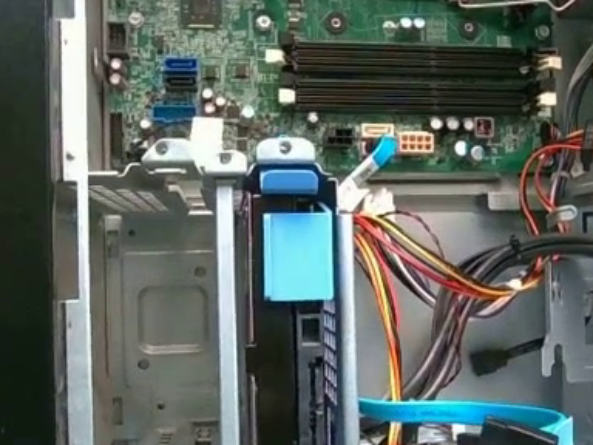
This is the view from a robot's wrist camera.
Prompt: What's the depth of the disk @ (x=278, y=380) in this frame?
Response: roughly 7.2 inches

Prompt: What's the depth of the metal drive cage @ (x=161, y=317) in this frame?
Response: roughly 13.0 inches

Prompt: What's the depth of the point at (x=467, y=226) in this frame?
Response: roughly 13.8 inches

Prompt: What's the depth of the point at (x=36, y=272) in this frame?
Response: roughly 6.2 inches

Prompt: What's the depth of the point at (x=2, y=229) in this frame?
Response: roughly 6.2 inches

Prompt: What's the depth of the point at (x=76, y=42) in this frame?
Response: roughly 6.7 inches

